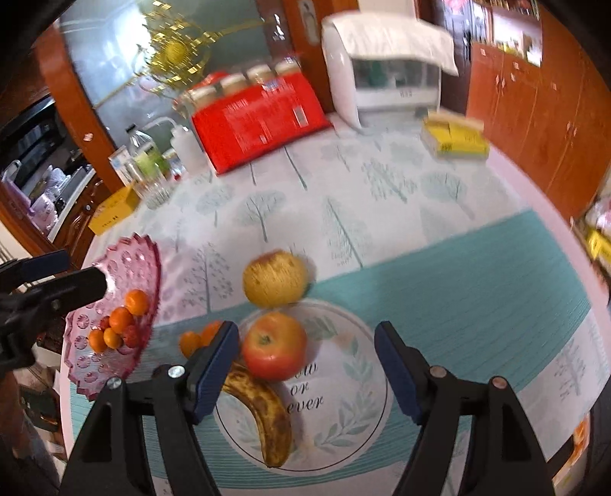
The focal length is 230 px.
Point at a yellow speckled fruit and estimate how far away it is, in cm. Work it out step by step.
Pixel: (274, 279)
Opposite edges: (243, 287), (307, 271)
Size in pixels = √((307 - 243)² + (287 - 271)²) = 66 px
Actual size ≈ 7.2 cm
Distance = focal length · actual size / size in pixels = 230 · 7.2 / 66 = 25.1 cm
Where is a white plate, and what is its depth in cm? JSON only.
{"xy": [338, 401], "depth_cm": 20.5}
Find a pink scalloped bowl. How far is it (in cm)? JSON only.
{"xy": [130, 264], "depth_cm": 32.5}
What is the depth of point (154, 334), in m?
0.282
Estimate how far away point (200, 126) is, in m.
0.387
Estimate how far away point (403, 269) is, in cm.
27.5
